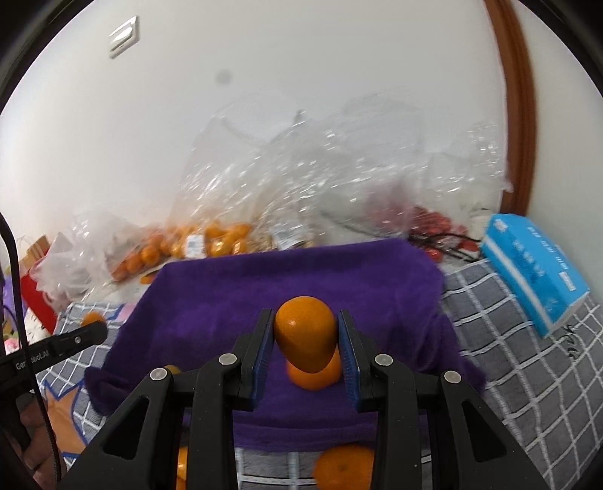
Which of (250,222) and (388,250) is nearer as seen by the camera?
(388,250)

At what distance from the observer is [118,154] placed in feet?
1.14

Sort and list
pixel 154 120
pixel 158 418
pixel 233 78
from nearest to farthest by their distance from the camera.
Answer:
pixel 158 418, pixel 233 78, pixel 154 120

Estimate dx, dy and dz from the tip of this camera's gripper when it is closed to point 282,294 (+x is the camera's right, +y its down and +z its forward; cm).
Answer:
(-2.7, 0.7, 13.3)

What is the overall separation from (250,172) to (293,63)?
0.671ft

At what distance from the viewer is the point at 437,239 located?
0.905ft

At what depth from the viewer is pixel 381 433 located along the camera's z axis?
0.153 feet

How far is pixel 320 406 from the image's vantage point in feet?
0.50

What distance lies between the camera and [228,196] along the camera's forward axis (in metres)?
0.34

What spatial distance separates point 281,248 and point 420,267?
176 millimetres

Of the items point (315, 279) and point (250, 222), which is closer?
point (315, 279)

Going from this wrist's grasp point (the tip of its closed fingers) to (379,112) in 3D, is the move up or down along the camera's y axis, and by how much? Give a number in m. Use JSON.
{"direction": "up", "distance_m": 0.162}

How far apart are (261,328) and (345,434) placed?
88mm

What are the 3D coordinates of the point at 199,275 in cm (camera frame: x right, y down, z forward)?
(-14.1, 2.5, 28.6)

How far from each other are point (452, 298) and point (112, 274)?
51.9cm

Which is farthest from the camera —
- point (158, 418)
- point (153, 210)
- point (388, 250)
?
point (153, 210)

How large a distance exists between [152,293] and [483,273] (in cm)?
41.5

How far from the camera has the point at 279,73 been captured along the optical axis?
0.29 meters

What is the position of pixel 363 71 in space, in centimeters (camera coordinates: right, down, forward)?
(9.5, -30.7, 28.6)

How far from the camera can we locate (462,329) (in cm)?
18.2

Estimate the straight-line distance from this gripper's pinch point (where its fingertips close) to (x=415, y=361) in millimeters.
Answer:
98

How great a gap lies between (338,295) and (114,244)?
0.37 metres

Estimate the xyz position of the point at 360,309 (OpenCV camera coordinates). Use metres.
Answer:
(0.056, 0.054, 0.228)

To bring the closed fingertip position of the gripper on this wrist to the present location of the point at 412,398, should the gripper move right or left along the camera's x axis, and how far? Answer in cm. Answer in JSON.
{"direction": "right", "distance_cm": 3.0}

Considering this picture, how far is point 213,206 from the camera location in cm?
34.2

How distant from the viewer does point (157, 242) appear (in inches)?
15.17

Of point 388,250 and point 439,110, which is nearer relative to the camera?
point 388,250
